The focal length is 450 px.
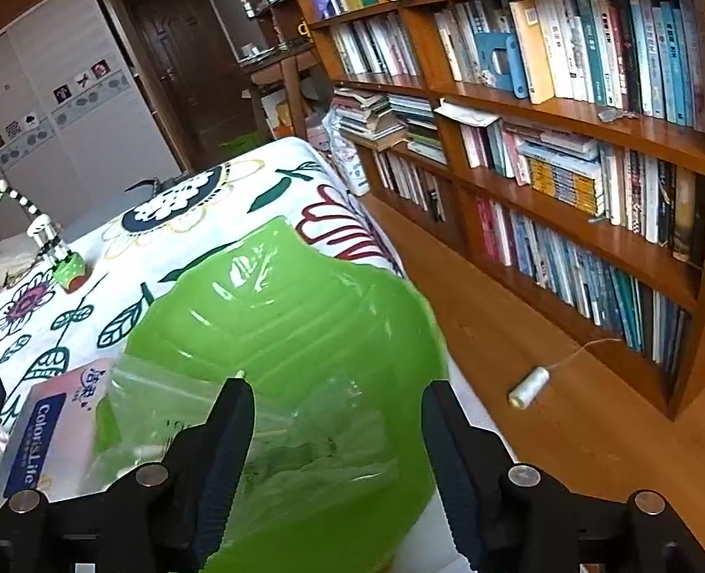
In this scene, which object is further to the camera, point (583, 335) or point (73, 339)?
point (583, 335)

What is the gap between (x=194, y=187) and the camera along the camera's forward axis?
1.806 ft

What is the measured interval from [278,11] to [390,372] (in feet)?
7.62

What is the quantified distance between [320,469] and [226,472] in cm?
8.9

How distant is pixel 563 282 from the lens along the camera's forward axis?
105.9cm

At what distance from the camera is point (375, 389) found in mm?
204

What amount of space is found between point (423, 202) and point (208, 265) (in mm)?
1425

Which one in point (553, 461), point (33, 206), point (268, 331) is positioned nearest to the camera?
point (268, 331)

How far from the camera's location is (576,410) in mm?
875

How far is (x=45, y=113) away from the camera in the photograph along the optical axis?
2809 millimetres

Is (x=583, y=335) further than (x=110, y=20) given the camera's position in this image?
No

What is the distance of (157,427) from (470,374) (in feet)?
3.21

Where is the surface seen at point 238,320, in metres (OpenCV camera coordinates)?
(-0.070, 0.021, 0.268)

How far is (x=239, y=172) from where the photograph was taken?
0.55 meters

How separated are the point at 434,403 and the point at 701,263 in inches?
30.30

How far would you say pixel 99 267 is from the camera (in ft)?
1.56

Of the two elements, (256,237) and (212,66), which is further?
(212,66)

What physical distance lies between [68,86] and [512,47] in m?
3.51

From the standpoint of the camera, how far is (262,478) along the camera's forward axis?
0.18 meters

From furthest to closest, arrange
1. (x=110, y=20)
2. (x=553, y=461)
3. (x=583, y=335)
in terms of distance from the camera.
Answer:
(x=110, y=20) → (x=583, y=335) → (x=553, y=461)

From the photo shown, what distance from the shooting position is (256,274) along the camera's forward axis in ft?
0.91

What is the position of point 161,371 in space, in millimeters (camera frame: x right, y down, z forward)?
(-108, 49, 235)

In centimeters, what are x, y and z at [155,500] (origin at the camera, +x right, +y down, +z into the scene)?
(-3.6, 4.0, 6.9)
